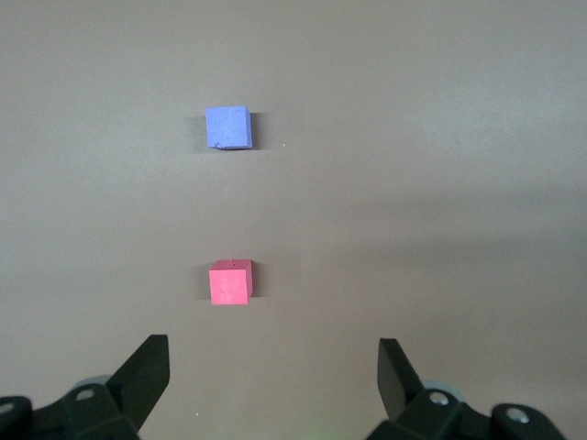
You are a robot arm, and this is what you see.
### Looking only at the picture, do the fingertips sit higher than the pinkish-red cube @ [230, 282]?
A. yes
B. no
B

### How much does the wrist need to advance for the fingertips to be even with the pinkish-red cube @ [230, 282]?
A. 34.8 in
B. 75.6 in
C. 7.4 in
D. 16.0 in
D

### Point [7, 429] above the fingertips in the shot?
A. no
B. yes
A

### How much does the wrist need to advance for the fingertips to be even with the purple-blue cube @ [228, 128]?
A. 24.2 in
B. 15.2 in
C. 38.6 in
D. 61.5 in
B

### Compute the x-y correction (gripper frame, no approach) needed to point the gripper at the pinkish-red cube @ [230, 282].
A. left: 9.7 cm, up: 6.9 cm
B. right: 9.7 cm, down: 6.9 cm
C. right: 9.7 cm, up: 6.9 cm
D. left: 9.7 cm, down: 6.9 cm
D

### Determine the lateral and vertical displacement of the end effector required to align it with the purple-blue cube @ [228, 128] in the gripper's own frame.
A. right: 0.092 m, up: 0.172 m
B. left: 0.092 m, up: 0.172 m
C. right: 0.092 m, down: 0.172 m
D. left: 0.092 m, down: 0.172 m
B

